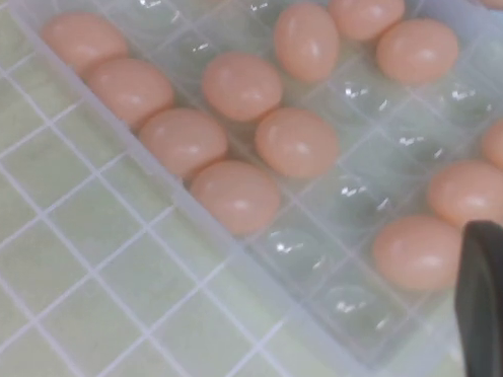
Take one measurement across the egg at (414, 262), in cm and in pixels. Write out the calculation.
Real size ≈ 4.3 cm
Edges: (411, 290), (420, 215)
Size in pixels = √((420 − 411)² + (290 − 215)²) = 76 px
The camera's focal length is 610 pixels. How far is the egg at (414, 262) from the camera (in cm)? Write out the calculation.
Depth = focal length × real size / size in pixels = 610 × 4.3 / 76 = 34.5 cm
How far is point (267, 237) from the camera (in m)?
0.369
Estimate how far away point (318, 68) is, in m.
0.392
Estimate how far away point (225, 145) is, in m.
0.362
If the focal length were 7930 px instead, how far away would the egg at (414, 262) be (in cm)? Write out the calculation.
Depth = focal length × real size / size in pixels = 7930 × 4.3 / 76 = 448.7 cm
